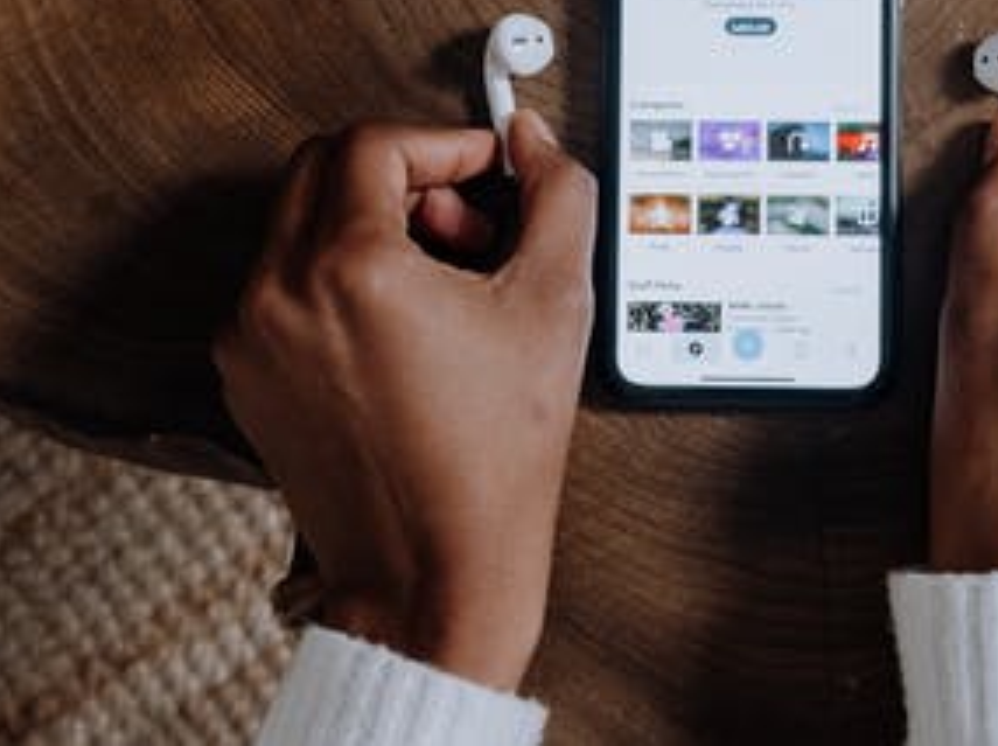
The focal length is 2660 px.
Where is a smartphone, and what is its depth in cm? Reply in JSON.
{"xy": [747, 110], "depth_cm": 64.4}
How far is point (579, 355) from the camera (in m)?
0.621
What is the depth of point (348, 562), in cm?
61.9
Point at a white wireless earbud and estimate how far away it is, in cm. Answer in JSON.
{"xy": [513, 61], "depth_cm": 63.4}
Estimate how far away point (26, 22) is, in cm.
64.3
